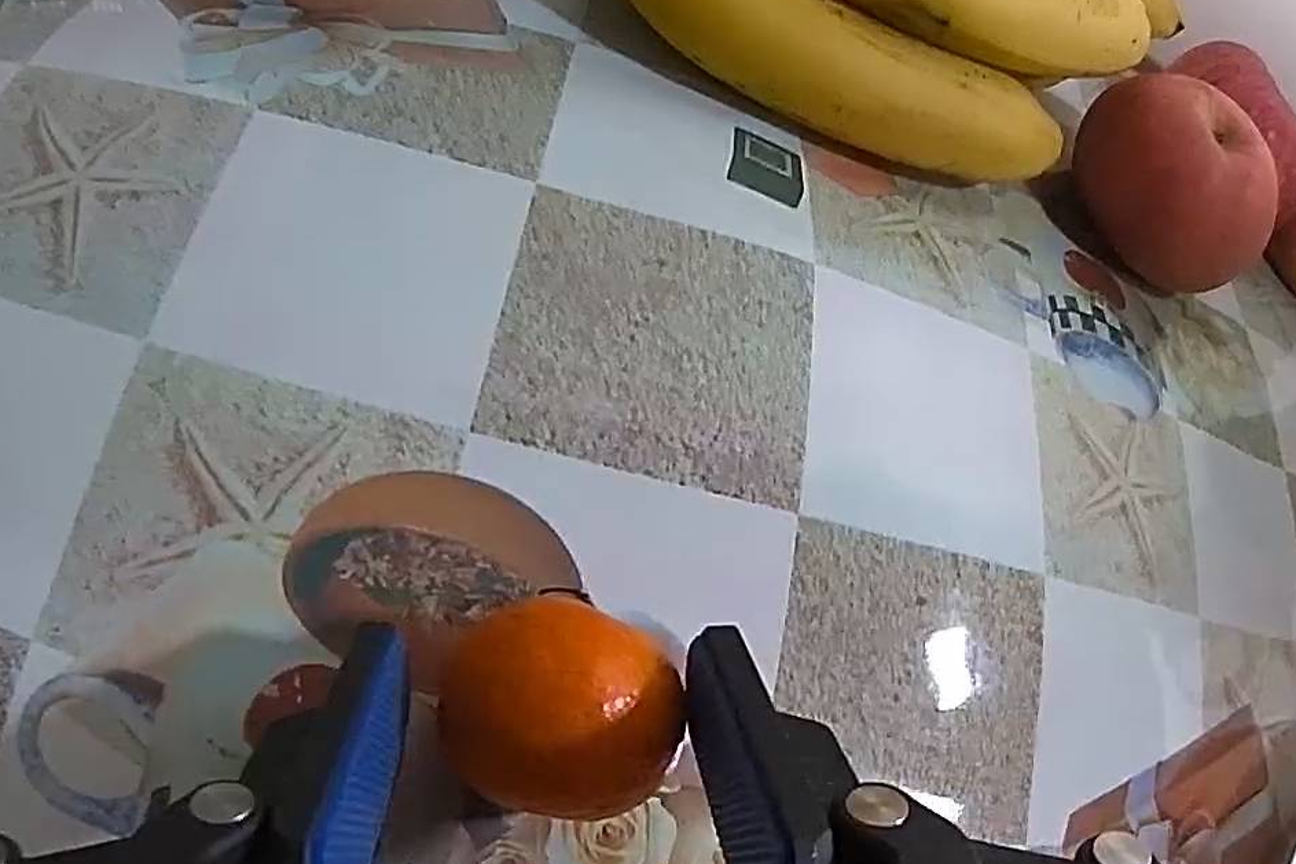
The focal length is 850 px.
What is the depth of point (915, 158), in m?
0.207
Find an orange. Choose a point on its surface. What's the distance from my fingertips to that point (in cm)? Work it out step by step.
Where the fingertips would meet: pixel (537, 641), depth ~ 13.1 cm
Orange: pixel (560, 703), depth ~ 10.7 cm
Ahead = object depth - fingertip depth = 10.7 - 13.1 = -2.4 cm
Right of the fingertips ~ 0.3 cm
Down from the fingertips ~ 0.2 cm
Total distance = sqrt(ahead**2 + right**2 + down**2) = sqrt((-2.4)**2 + 0.3**2 + 0.2**2) = 2.4 cm
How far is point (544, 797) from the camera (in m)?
0.109
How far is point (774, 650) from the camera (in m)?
0.151
